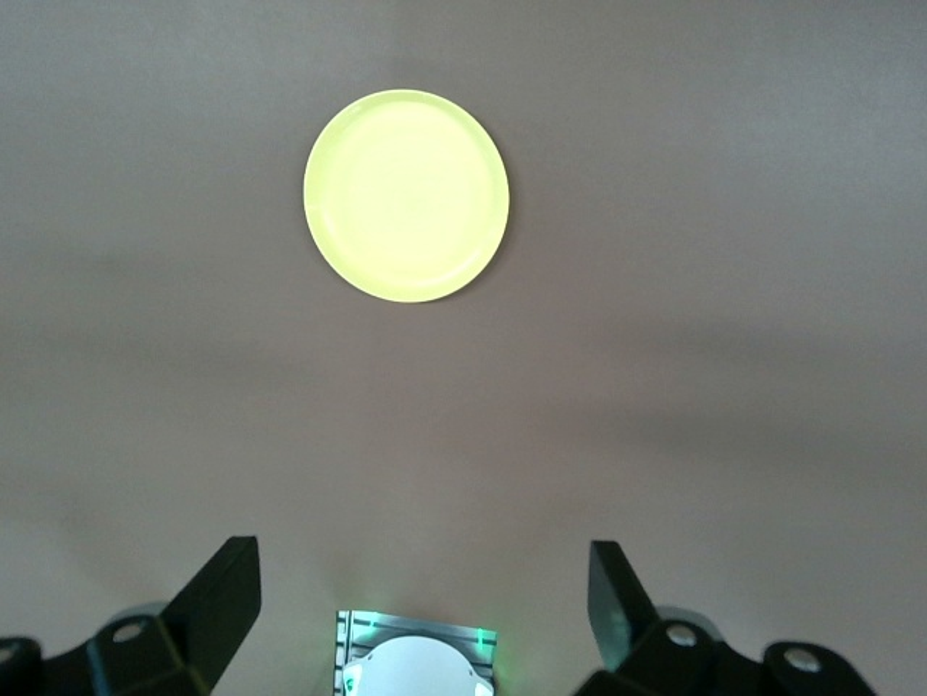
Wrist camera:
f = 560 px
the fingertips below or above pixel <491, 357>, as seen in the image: Below.
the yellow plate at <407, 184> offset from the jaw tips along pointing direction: 367 mm.
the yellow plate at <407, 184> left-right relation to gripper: Left.
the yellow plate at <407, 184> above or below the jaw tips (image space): Above.
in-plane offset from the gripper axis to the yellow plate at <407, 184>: 40 mm to the left, 169 mm up.
